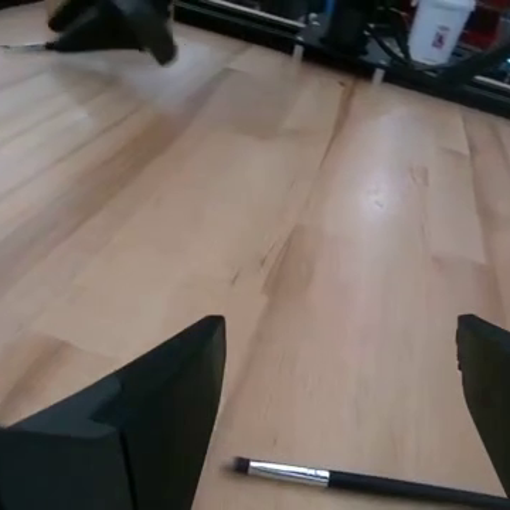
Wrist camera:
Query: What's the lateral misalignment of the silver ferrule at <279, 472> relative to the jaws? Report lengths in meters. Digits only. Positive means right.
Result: -0.02
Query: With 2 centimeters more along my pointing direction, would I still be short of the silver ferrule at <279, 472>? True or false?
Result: True.
